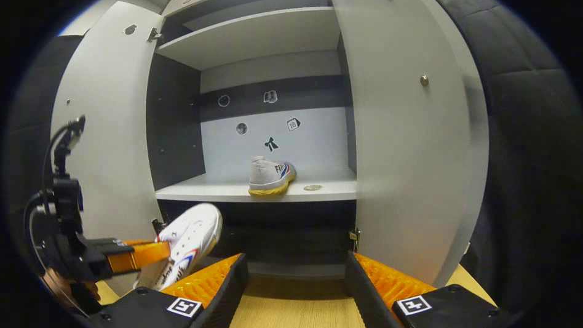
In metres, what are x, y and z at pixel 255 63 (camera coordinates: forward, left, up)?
(0.575, 0.122, 0.385)

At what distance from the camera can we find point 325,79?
55.6cm

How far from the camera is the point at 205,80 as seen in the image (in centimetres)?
60.4

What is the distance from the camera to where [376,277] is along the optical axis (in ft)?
0.307

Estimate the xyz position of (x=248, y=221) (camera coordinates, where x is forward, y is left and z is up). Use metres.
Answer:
(0.609, 0.143, -0.213)

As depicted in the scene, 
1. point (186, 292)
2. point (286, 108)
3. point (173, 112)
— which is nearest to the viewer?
point (186, 292)

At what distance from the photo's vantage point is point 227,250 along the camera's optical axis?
0.435m

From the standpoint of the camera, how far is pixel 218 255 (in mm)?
408

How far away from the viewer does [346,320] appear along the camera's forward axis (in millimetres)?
282

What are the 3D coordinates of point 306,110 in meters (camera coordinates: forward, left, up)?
(0.581, -0.045, 0.186)

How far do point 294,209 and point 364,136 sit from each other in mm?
431

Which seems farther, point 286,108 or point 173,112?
point 286,108

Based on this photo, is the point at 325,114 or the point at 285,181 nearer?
the point at 285,181

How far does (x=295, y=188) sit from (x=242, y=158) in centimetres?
31.6

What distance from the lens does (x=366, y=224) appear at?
26.4 centimetres

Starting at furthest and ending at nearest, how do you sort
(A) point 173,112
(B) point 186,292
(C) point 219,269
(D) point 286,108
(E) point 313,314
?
(D) point 286,108 > (A) point 173,112 > (E) point 313,314 > (C) point 219,269 > (B) point 186,292

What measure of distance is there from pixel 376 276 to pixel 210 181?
489mm

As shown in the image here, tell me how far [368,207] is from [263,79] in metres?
0.538

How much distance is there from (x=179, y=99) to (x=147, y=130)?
7.08 inches

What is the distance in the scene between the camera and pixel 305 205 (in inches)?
24.40

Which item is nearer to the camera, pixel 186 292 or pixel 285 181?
pixel 186 292

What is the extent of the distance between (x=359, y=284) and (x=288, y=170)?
0.980 feet

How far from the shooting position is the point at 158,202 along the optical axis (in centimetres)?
39.4
